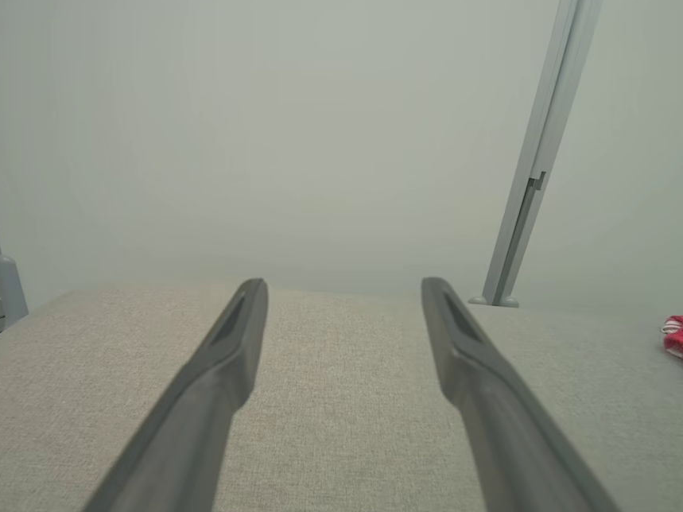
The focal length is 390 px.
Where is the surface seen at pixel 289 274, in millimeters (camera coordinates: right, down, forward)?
(-102, 37, 765)

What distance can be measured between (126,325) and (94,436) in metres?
0.145

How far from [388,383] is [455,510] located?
0.111 metres

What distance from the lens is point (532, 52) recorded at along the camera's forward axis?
25.11 inches

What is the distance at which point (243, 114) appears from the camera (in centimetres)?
66.2

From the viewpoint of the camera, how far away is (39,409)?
273 mm

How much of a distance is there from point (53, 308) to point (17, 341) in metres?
0.063

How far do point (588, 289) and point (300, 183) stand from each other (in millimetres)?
634

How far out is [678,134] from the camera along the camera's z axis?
26.94 inches

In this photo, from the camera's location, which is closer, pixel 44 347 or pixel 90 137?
pixel 44 347

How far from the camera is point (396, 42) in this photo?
0.627m

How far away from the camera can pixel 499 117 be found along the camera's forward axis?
67.2cm

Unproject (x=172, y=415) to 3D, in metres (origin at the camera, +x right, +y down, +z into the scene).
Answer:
(-0.028, 0.027, 0.065)

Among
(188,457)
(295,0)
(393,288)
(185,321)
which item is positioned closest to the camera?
(188,457)

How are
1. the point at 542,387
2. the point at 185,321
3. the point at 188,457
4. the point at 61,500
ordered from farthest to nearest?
the point at 185,321 → the point at 542,387 → the point at 61,500 → the point at 188,457

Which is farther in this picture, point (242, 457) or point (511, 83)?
point (511, 83)

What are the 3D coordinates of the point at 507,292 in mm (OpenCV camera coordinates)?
(345, 77, 800)

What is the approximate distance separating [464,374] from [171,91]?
708 millimetres

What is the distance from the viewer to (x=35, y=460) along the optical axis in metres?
0.233

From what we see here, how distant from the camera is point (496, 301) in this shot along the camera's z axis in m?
0.809

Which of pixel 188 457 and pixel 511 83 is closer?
pixel 188 457

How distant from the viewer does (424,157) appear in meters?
0.692

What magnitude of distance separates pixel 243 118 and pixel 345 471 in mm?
585
